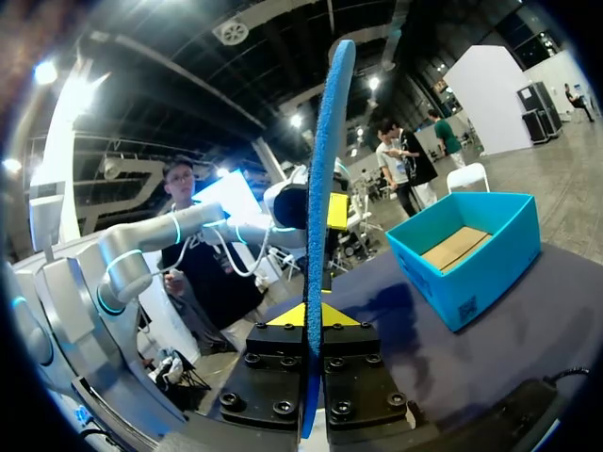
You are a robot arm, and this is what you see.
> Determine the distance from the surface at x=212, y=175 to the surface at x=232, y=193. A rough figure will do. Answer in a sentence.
Measured in 3D, the distance from the surface at x=212, y=175 to the surface at x=232, y=193 is 5.3 meters.
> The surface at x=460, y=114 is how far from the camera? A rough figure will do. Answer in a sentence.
The surface at x=460, y=114 lies at roughly 4.2 meters from the camera.
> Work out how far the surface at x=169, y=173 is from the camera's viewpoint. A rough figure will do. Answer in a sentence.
The scene depth at the surface at x=169, y=173 is 0.7 meters.
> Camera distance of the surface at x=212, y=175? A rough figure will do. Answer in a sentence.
The scene depth at the surface at x=212, y=175 is 6.1 meters.
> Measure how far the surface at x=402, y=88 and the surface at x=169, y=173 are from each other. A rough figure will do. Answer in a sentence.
The distance of the surface at x=402, y=88 from the surface at x=169, y=173 is about 7.9 meters.
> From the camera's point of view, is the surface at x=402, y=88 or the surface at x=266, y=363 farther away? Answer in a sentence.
Of the surface at x=266, y=363 and the surface at x=402, y=88, the one sitting further away is the surface at x=402, y=88.
